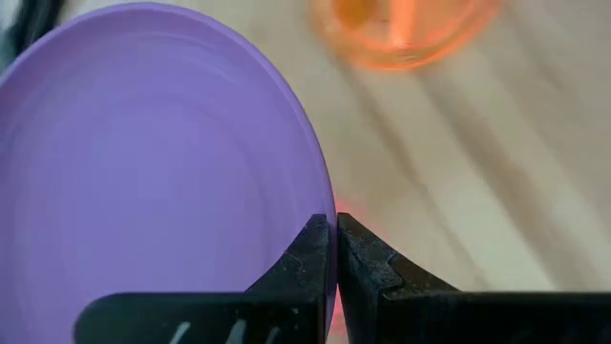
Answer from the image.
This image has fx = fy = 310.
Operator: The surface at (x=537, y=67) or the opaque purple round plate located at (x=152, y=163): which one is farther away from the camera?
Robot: The surface at (x=537, y=67)
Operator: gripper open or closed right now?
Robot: closed, or nearly so
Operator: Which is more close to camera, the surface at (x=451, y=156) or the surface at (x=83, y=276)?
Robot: The surface at (x=83, y=276)
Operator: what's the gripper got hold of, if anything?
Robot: the rim of a purple plate
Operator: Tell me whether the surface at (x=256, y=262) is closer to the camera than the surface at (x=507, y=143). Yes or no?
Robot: Yes
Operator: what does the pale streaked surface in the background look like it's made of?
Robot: It looks like wood, light with darker streaks.
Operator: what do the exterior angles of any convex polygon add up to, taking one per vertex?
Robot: They always add up to 360 degrees.
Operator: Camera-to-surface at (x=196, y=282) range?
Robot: About 141 millimetres
